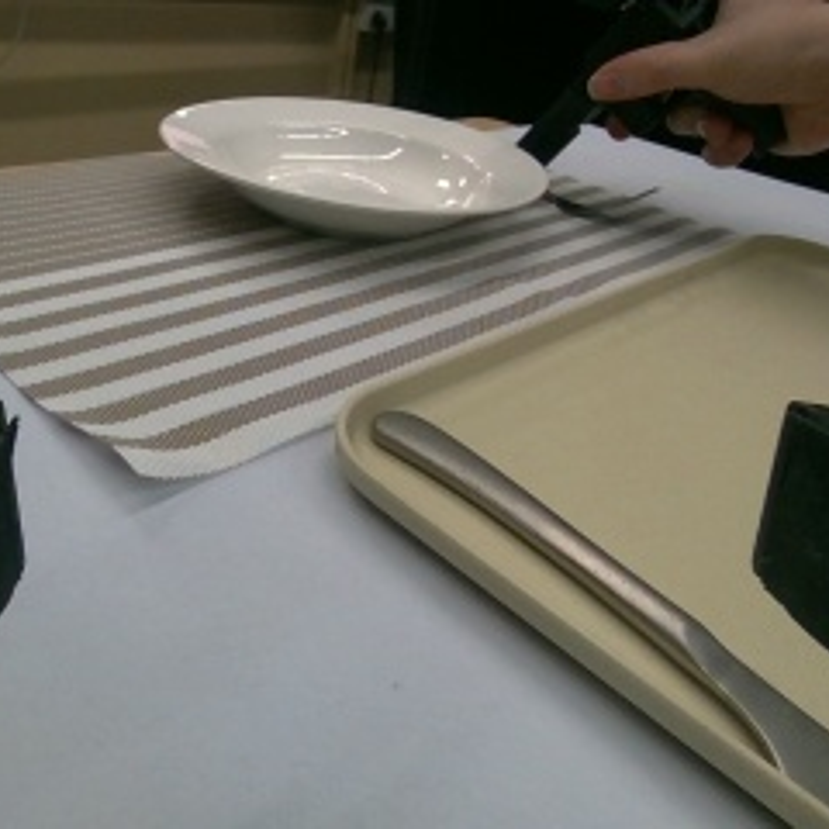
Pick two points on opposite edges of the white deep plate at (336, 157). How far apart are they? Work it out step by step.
True span ≈ 19.3 cm
Edges: (168, 146), (545, 193)
Span in pixels = √((545 − 168)² + (193 − 146)²) = 380 px
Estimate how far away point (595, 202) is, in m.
0.506
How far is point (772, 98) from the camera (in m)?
0.388
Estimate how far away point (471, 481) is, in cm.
21.6
